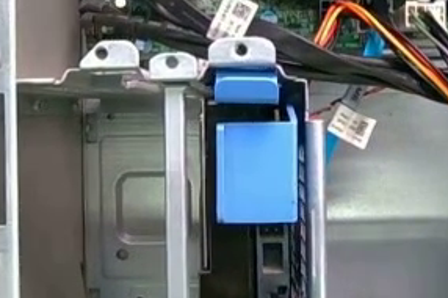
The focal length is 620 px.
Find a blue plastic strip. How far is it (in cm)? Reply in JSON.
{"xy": [254, 88], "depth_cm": 15.8}
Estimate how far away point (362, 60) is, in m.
0.26
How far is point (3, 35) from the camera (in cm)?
15.0
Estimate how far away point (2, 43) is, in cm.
15.0
